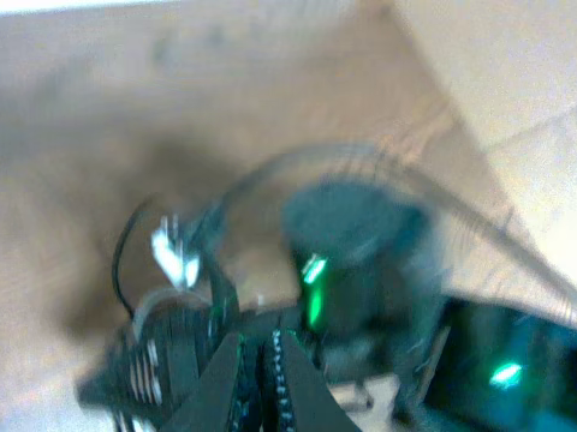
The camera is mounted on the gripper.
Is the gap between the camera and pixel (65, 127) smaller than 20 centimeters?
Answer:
No.
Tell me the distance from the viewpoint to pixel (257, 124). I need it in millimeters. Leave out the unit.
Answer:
494
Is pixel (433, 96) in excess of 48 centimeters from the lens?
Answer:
Yes.
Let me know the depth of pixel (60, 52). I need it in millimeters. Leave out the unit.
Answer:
377
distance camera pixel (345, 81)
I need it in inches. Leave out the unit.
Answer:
24.6
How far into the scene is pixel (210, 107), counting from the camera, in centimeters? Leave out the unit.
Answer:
46.0
